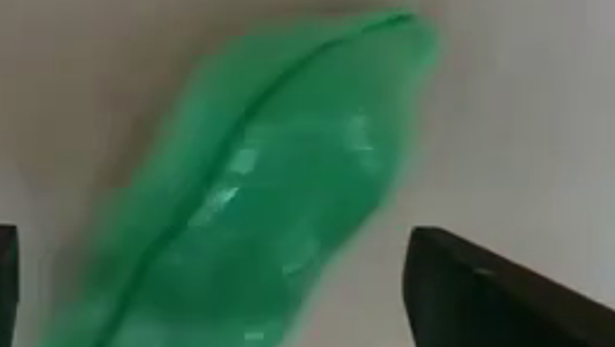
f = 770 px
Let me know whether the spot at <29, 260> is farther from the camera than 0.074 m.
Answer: Yes.
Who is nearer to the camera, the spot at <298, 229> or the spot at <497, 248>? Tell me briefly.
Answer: Should be the spot at <298, 229>.
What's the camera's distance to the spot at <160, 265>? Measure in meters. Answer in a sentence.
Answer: The spot at <160, 265> sits about 0.091 m away.
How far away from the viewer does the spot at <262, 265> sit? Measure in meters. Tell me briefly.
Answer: 0.094 m, roughly.
